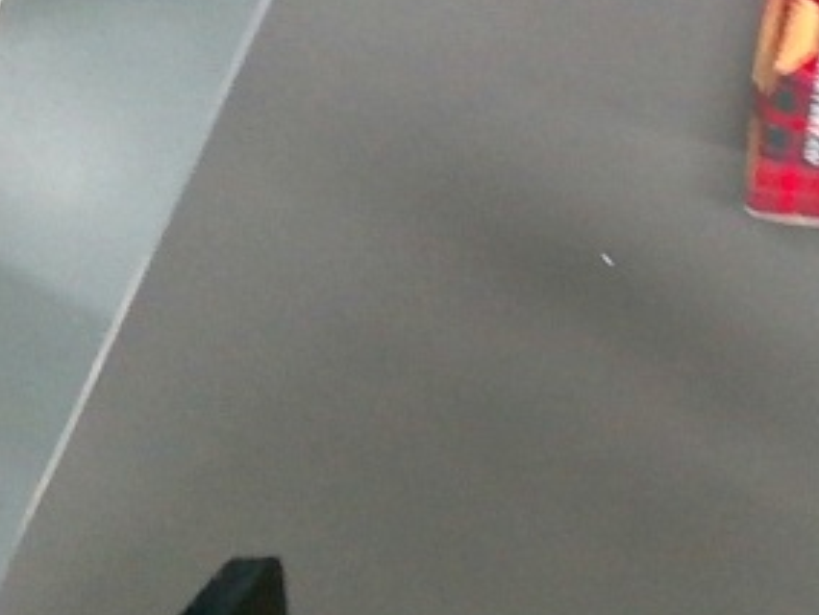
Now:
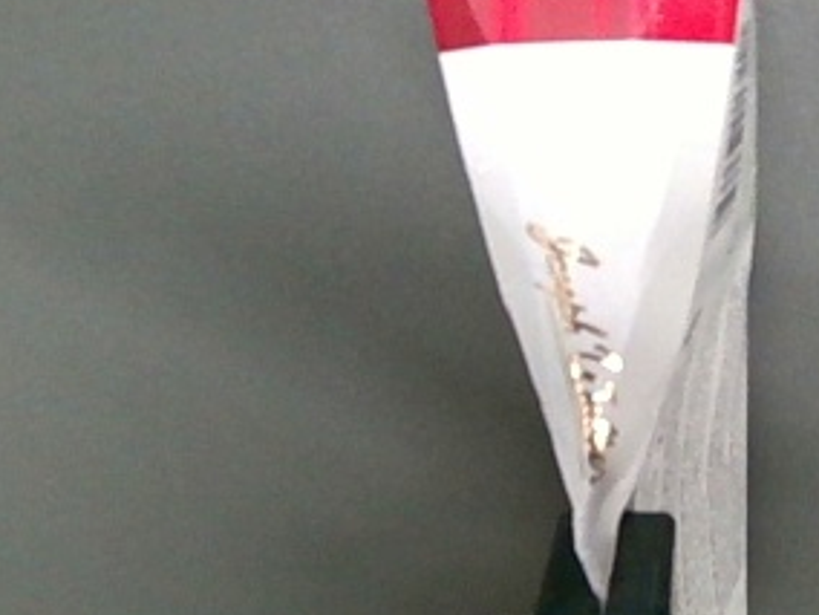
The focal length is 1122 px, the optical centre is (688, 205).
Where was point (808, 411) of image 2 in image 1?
out of view
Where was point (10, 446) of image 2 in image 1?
out of view
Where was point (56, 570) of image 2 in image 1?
out of view
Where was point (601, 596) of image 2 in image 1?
on the gripper
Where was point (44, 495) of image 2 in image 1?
out of view
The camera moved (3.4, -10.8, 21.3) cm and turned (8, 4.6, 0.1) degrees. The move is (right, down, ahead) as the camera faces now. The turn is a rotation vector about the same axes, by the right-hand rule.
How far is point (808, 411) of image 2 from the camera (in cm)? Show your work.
Same point in image 1: out of view, so can't triangulate
Estimated depth ≈ 25.9 cm
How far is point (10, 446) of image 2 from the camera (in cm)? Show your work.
Same point in image 1: out of view, so can't triangulate
Estimated depth ≈ 26.1 cm
